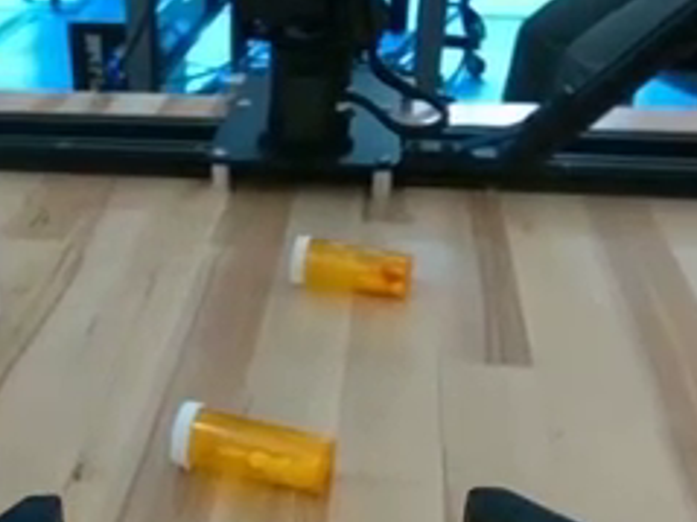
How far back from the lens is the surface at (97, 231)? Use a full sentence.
The camera is separated from the surface at (97, 231) by 22.6 inches.
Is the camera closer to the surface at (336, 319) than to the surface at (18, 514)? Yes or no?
No
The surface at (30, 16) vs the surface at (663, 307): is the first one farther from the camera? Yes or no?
Yes
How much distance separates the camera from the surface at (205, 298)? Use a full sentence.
The z-distance from the camera to the surface at (205, 298) is 20.0 inches.
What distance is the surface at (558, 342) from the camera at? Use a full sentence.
The surface at (558, 342) lies at roughly 19.2 inches from the camera.
